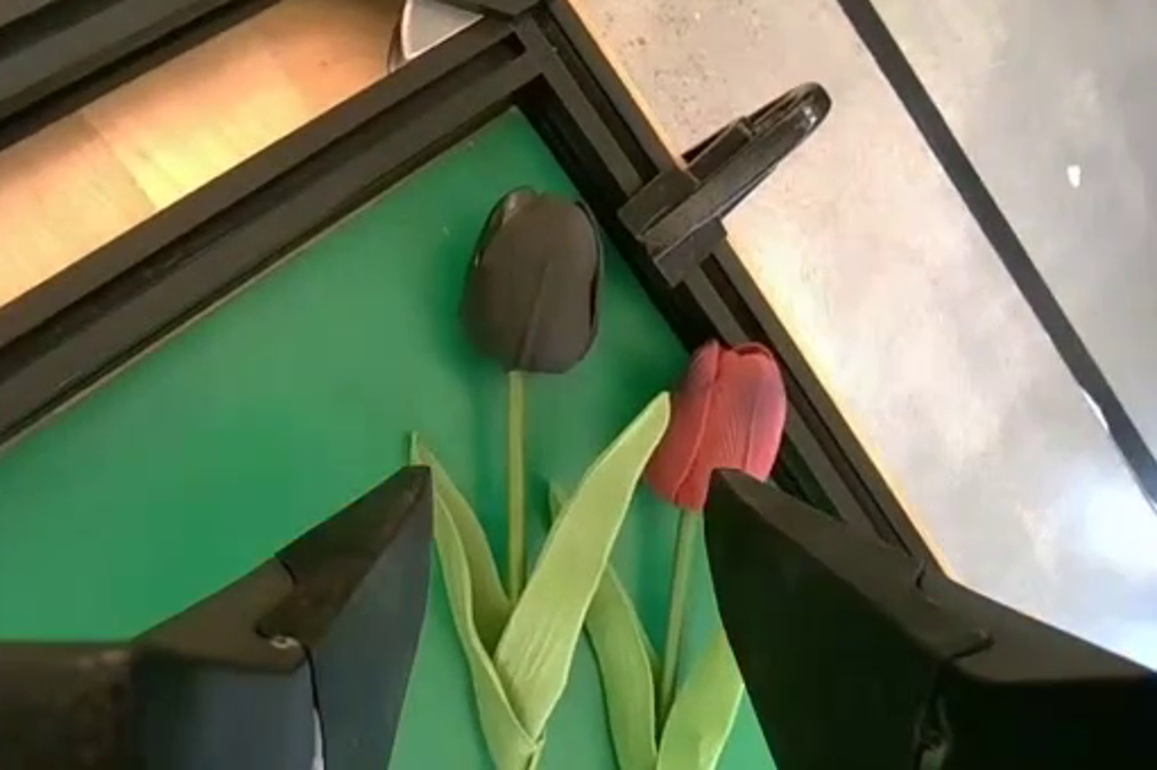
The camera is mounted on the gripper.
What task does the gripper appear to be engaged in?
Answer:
The gripper appears to be approaching the tulips, possibly to pick one up.
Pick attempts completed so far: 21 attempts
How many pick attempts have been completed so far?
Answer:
So far, 21 pick attempts have been completed.
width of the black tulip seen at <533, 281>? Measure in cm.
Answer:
3.3
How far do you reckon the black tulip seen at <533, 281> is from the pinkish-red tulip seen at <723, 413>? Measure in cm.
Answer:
6.0
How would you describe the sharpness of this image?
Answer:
Slightly soft, with limited fine detail
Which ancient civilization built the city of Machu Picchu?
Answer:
Machu Picchu was built by the Inca civilization.
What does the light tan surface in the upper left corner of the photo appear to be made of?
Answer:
It appears to be made of wood.
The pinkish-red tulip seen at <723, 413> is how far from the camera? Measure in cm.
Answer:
18.8
